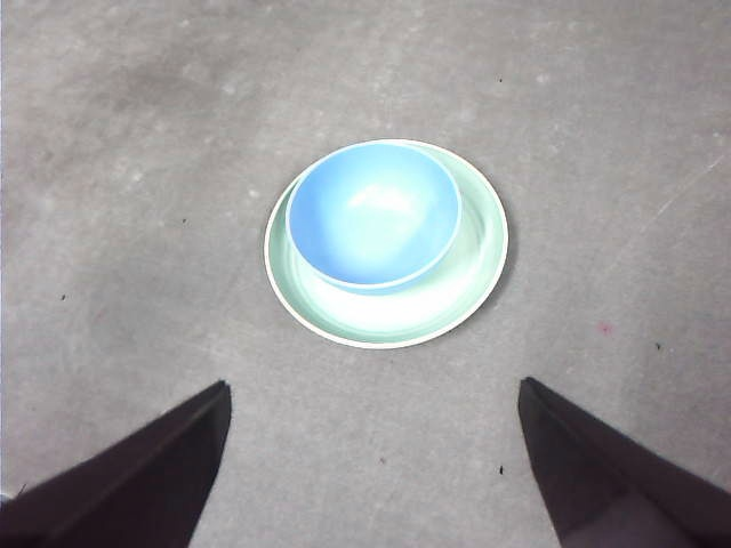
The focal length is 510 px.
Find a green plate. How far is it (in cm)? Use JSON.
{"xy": [407, 316], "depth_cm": 41.0}
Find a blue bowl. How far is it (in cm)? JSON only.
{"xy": [374, 210], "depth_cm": 46.6}
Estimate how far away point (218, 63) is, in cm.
58.1
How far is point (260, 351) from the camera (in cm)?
41.3
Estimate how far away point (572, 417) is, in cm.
10.0
